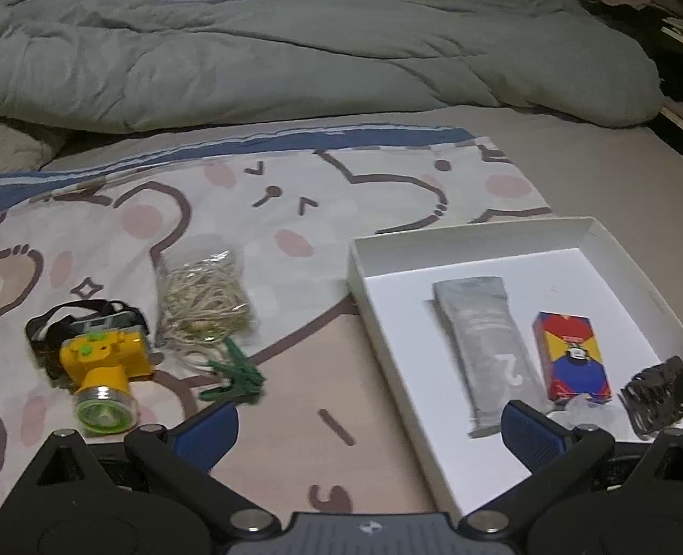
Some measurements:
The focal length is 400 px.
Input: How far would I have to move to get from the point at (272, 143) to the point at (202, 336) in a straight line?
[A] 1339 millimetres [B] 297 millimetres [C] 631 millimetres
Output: B
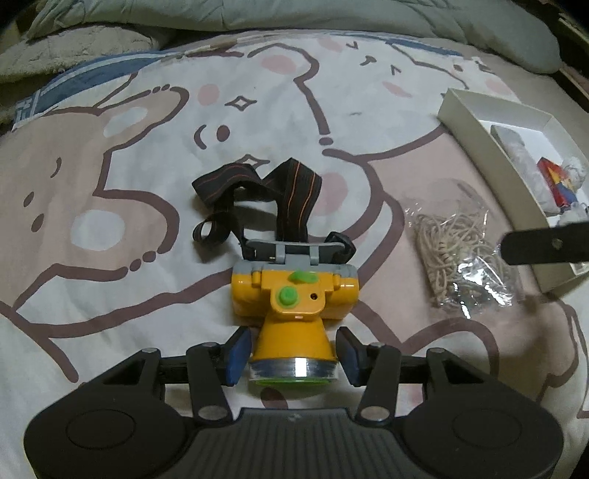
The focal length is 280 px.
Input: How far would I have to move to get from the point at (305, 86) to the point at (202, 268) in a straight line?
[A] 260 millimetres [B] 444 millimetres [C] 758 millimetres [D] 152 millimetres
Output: A
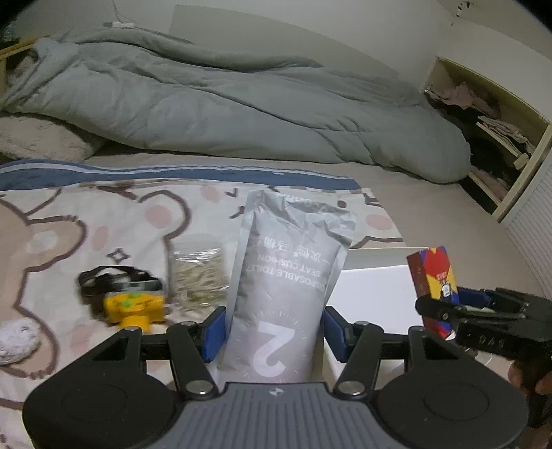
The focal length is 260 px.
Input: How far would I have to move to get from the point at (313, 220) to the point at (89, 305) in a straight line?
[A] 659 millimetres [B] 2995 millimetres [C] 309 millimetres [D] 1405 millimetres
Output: C
